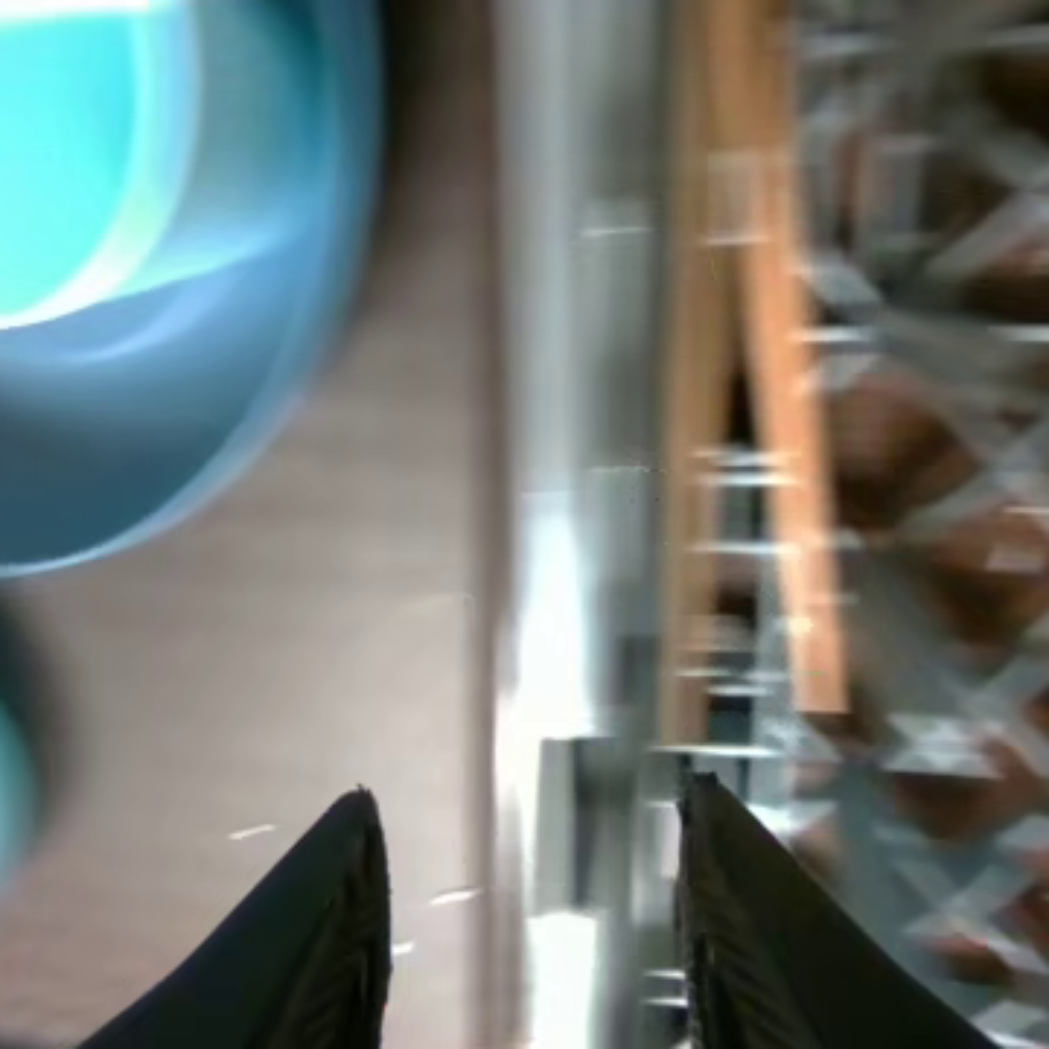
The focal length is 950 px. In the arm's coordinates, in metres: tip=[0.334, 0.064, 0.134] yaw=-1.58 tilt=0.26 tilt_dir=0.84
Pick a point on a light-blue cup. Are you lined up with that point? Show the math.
Light-blue cup: pixel (33, 228)
Going straight down, the gripper lands at: (574, 685)
Gap right in the image ≈ -0.095 m
Gap up in the image ≈ 0.064 m
Image right, in the arm's axes = (cos(yaw), sin(yaw)) = (cos(-1.58), sin(-1.58)) = (-0.009, -1.000)
Image up, in the arm's axes = (-sin(yaw), cos(yaw)) = (1.000, -0.009)
Move = gap right × image right + gap up × image up = -0.095 × (-0.009, -1.000) + 0.064 × (1.000, -0.009) = (0.065, 0.094) m
Goal = tip + move = (0.334, 0.064) + (0.065, 0.094) = (0.399, 0.158) m
Distance to move = √(0.065² + 0.094²) = 0.114 m
Lined up (within 0.02 m)? 0.114 ≥ 0.02, so no
